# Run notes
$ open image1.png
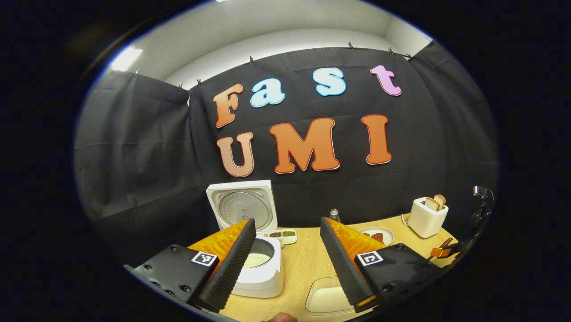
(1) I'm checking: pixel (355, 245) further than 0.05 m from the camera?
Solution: Yep
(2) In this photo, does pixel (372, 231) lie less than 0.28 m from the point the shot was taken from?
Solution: Nope
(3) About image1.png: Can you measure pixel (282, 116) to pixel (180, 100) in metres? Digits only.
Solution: 1.061
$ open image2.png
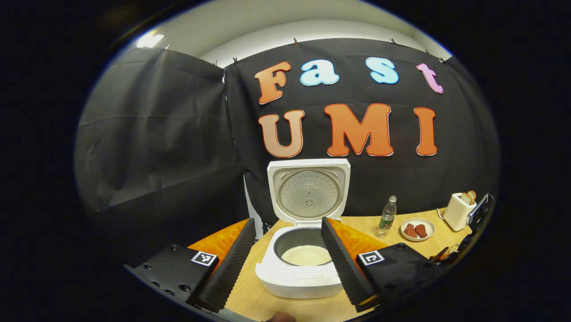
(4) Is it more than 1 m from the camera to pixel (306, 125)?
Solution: Nope
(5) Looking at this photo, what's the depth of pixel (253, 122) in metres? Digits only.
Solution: 1.047
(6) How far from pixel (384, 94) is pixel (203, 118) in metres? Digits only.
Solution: 1.123
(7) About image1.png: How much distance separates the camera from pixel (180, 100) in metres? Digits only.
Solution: 0.959
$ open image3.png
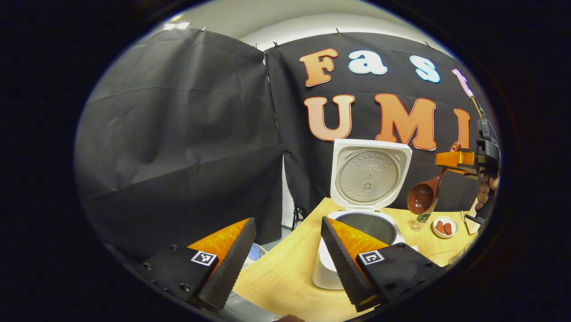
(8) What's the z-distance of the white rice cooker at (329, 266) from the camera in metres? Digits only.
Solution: 0.197
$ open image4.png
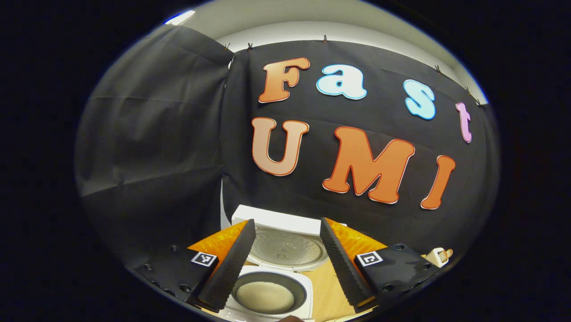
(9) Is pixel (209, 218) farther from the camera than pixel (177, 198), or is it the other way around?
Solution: pixel (209, 218)
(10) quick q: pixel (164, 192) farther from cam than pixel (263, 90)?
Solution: Nope
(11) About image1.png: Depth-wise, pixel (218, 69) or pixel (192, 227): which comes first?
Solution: pixel (192, 227)
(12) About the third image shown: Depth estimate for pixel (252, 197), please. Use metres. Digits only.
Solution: 0.884
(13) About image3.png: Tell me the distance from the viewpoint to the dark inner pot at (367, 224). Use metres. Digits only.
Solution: 0.408
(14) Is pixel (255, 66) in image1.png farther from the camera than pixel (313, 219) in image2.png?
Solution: Yep
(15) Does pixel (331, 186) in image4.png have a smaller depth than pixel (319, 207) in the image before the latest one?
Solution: Yep
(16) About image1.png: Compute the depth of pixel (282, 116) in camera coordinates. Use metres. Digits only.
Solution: 0.817
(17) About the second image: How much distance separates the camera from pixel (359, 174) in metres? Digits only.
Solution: 0.716
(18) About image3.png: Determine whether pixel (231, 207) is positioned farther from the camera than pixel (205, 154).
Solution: Yep
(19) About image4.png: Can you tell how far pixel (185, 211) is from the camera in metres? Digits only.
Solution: 0.654
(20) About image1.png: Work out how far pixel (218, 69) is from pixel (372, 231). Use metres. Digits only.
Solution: 1.865
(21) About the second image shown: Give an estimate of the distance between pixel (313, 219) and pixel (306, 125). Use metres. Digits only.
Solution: 0.596
